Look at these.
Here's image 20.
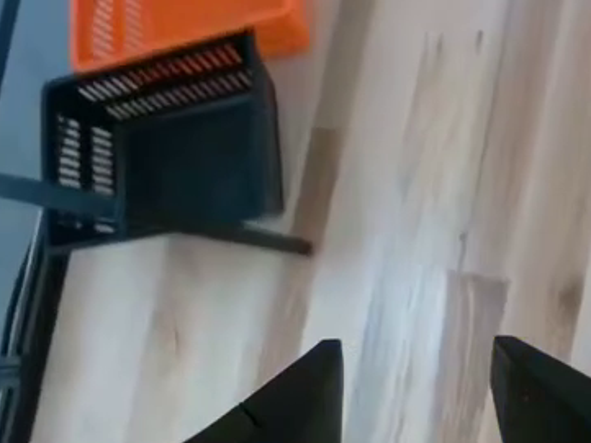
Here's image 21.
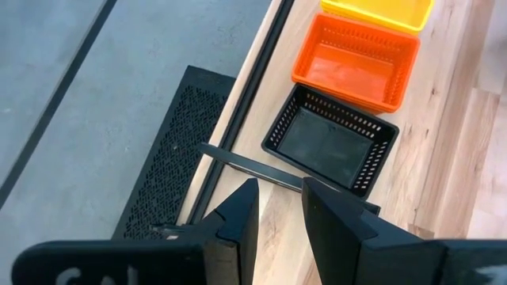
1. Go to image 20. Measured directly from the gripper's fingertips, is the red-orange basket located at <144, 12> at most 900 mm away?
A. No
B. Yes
B
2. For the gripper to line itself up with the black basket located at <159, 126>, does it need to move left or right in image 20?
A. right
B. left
B
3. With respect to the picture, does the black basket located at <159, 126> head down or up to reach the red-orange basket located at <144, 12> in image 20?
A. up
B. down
A
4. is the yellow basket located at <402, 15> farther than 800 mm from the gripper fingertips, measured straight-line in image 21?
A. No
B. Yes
A
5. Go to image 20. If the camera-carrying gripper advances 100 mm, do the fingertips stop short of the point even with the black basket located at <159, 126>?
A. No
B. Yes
B
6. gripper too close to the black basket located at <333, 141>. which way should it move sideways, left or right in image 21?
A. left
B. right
A
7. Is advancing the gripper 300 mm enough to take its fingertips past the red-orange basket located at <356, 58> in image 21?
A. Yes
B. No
B
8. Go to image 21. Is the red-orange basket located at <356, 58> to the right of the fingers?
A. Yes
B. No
A
